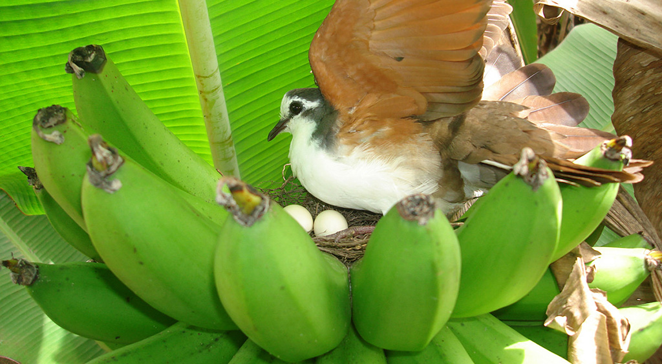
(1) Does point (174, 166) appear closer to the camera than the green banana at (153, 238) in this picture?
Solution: No
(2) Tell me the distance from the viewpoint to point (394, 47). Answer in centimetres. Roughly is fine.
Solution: Approx. 54 cm
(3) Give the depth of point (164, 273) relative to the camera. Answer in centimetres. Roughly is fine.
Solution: Approx. 39 cm
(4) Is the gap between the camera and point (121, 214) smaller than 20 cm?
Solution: No
